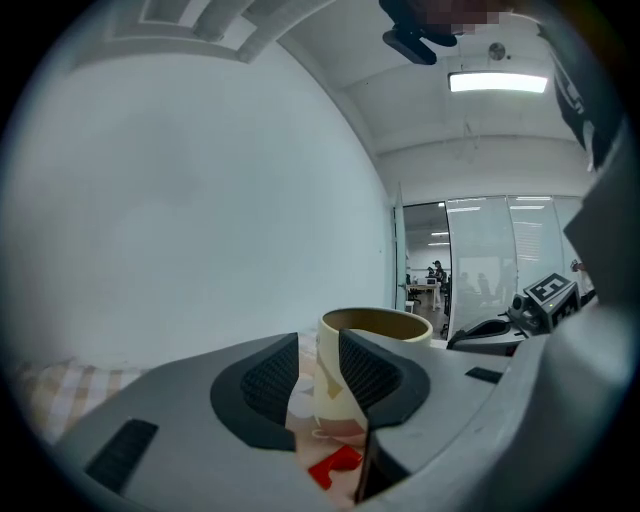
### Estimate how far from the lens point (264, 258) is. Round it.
47 cm

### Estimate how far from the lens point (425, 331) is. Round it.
18 cm

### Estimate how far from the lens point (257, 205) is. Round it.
45 cm

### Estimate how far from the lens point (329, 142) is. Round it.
87 cm

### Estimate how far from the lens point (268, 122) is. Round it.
47 cm

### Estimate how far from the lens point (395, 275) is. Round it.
234 cm

